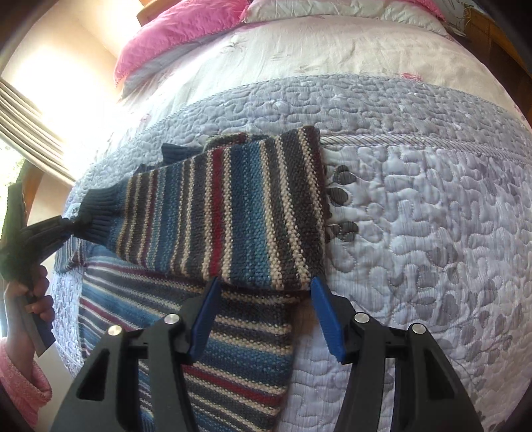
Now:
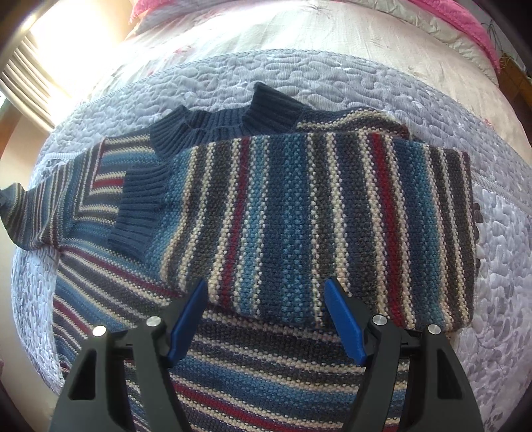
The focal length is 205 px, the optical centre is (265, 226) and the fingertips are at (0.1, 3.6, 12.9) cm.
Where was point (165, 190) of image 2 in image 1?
[114, 202]
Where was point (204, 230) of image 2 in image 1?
[136, 225]
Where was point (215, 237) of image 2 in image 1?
[141, 229]
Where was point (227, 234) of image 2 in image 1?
[146, 226]
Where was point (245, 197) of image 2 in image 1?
[153, 204]
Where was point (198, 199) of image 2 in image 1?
[132, 208]
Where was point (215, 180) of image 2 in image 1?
[141, 196]
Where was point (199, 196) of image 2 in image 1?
[132, 206]
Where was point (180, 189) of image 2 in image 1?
[123, 202]
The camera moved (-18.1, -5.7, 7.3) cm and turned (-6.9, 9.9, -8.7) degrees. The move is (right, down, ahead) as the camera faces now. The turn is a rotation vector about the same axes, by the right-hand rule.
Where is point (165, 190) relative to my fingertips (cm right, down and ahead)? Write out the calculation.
Match in image 1: (114, 202)
Lens distortion: too large to triangulate
Estimated depth ≈ 17.4 cm
Right of the camera ≈ -9.4 cm
Down from the camera ≈ -3.4 cm
From the fingertips = (right, down, depth) − fingertips = (-9.4, -3.4, 17.4) − (0.1, 3.6, 12.9) = (-9.5, -7.0, 4.5) cm
Would the fingertips close on that exact spot? no
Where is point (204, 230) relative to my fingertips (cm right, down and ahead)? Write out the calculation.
Match in image 1: (136, 225)
Lens distortion: too large to triangulate
Estimated depth ≈ 15.8 cm
Right of the camera ≈ -4.9 cm
Down from the camera ≈ 0.3 cm
From the fingertips = (right, down, depth) − fingertips = (-4.9, 0.3, 15.8) − (0.1, 3.6, 12.9) = (-5.0, -3.3, 2.9) cm
Would the fingertips close on that exact spot? no
